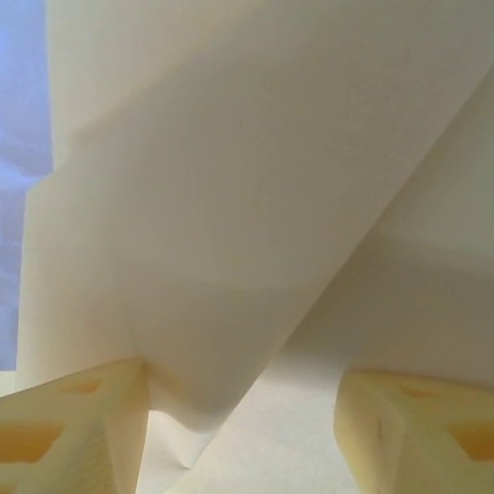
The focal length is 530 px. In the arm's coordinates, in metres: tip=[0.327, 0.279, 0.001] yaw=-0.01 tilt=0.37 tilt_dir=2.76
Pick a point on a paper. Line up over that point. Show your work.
Paper: pixel (293, 127)
Going straight down, the gripper lands at: (256, 383)
Offset right in the picture ~ 0.007 m
Offset up in the picture ~ 0.048 m
Picture right, in the arm's axes = (cos(yaw), sin(yaw)) = (cos(-0.01), sin(-0.01)) = (1.000, -0.010)
Picture up, in the arm's axes = (-sin(yaw), cos(yaw)) = (0.010, 1.000)
Move = offset right * picture right + offset up * picture up = 0.007 * (1.000, -0.010) + 0.048 * (0.010, 1.000) = (0.007, 0.048) m
Target = tip + move = (0.327, 0.279) + (0.007, 0.048) = (0.334, 0.327) m
Length of the move = sqrt(0.007**2 + 0.048**2) = 0.049 m
Lined up before moving (within 0.02 m)? 0.049 >= 0.02, so no
